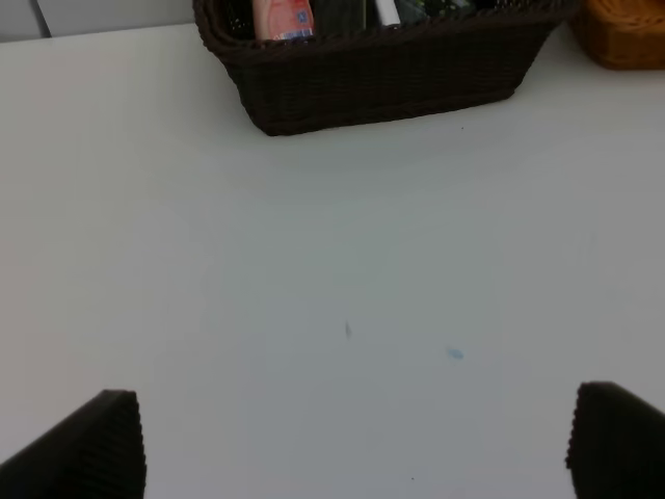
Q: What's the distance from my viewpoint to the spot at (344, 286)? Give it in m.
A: 0.415 meters, roughly.
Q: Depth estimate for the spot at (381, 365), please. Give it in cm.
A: That's 38.1 centimeters.
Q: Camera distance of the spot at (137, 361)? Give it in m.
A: 0.384 meters from the camera.
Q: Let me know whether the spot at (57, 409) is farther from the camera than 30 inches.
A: No.
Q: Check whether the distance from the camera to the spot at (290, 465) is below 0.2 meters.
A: No.
